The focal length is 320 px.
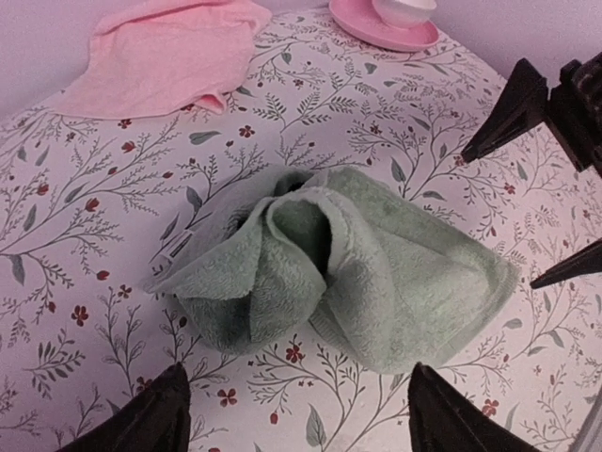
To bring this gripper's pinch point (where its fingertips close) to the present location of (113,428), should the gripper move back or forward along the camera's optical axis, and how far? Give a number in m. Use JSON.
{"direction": "back", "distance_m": 0.039}

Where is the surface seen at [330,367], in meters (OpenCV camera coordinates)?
(0.024, 0.107, 0.218)

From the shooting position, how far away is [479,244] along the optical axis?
268 millimetres

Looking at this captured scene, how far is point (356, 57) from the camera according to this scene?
418mm

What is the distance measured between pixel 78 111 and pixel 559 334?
0.599 meters

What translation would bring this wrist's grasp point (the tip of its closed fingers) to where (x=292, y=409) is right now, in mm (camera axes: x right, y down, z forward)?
(-5, 80, 107)

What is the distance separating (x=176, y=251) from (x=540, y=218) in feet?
1.310

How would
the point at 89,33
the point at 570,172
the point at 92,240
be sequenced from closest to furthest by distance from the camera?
the point at 92,240 < the point at 89,33 < the point at 570,172

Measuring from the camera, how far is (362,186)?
0.928 feet

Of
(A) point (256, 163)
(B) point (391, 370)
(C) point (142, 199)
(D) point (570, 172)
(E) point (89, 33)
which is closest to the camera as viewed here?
(B) point (391, 370)

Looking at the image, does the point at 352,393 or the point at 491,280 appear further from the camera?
the point at 491,280

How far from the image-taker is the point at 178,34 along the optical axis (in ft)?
1.178

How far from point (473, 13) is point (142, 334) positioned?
29.33 inches

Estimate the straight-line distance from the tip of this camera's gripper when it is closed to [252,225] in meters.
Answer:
0.073

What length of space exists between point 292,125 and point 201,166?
10.6cm

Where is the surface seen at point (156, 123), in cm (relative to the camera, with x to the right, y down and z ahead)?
(-15.4, -10.6, 31.6)

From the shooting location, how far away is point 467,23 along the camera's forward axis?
513mm

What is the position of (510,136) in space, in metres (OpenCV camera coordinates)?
(0.146, -0.059, 0.183)

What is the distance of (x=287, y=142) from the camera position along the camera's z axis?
318 millimetres

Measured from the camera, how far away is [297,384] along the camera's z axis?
209 millimetres

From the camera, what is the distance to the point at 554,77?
0.417 meters

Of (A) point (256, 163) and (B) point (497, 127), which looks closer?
(B) point (497, 127)

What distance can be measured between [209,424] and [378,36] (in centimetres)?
51.4

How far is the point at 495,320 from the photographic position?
246 millimetres

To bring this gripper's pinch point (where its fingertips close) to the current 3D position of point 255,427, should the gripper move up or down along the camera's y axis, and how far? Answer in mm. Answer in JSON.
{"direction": "down", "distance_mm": 92}

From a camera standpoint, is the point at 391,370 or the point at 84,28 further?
the point at 84,28

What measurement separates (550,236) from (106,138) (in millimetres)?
522
